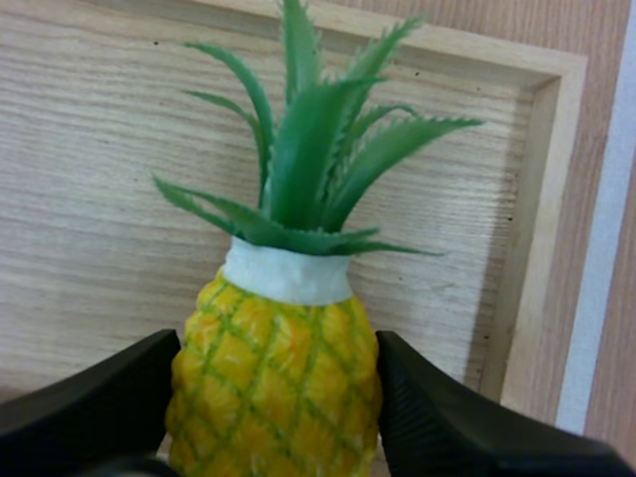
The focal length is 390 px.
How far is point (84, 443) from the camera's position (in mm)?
74

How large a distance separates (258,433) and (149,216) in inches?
3.48

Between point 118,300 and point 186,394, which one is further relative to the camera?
point 118,300

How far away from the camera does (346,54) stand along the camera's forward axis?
13.5 centimetres

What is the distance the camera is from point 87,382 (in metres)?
0.080

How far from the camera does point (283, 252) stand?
0.092 meters

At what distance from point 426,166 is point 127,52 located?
114 millimetres

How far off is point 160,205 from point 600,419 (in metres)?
0.191

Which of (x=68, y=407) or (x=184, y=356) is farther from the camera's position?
(x=184, y=356)

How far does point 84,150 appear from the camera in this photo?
13.6 centimetres

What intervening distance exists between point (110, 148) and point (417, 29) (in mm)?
112

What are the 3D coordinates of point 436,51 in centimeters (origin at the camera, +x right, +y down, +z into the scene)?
(3.8, -6.2, 12.4)

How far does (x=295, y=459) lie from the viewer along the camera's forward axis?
0.083m

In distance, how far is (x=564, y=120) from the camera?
0.125 meters

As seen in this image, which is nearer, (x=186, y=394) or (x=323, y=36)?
(x=186, y=394)

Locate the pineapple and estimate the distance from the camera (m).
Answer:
[273, 388], 0.084 m

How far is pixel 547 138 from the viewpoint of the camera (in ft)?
0.416

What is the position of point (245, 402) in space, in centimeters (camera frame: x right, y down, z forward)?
(-1.6, 3.5, 8.3)
